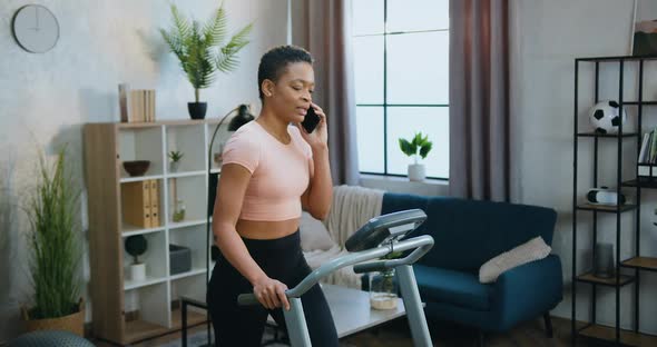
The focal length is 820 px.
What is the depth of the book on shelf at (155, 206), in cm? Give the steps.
Endpoints: (154, 179), (155, 227)
Physical span ≈ 29.0 cm
Span in the image = √((155 - 154)² + (227 - 179)²) = 48 px
Depth = focal length · physical span / span in the image = 820 · 29.0 / 48 = 495.4 cm
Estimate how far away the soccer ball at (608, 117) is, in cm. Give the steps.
Endpoints: (589, 116), (626, 116)
Physical span ≈ 20.1 cm
Span in the image = 626 - 589 = 37 px
Depth = focal length · physical span / span in the image = 820 · 20.1 / 37 = 445.5 cm
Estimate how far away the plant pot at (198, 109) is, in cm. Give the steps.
Endpoints: (187, 109), (207, 109)
Physical span ≈ 12.3 cm
Span in the image = 207 - 187 = 20 px
Depth = focal length · physical span / span in the image = 820 · 12.3 / 20 = 504.3 cm
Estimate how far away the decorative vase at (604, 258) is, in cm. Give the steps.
Endpoints: (603, 242), (604, 277)
Physical span ≈ 19.5 cm
Span in the image = √((604 - 603)² + (277 - 242)²) = 35 px
Depth = focal length · physical span / span in the image = 820 · 19.5 / 35 = 456.9 cm
